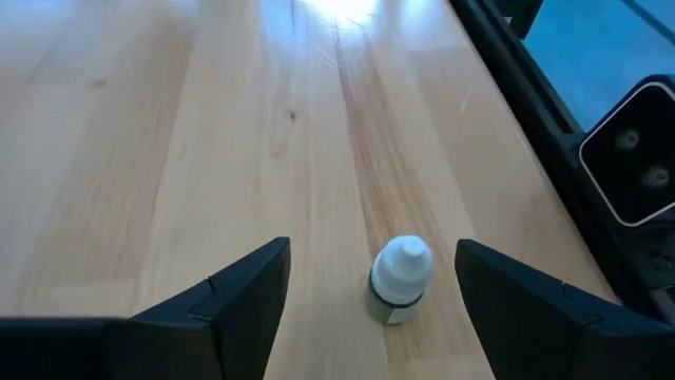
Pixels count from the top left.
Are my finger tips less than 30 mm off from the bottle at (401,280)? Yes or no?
yes
